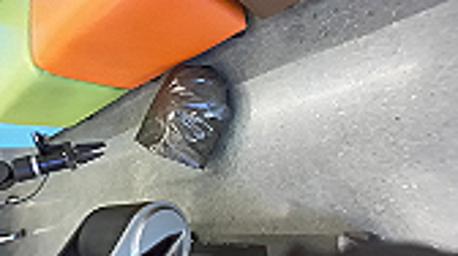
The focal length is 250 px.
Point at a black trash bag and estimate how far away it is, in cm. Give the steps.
Position in the image: (189, 115)
Opposite edges: (167, 157), (211, 69)
Apparent size = √((211 − 167)² + (157 − 69)²) = 98 px
Real size ≈ 29.5 cm
Depth = focal length × real size / apparent size = 250 × 29.5 / 98 = 75.3 cm
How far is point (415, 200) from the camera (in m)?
0.535
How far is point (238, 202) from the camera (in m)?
0.793
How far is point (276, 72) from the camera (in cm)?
74.8
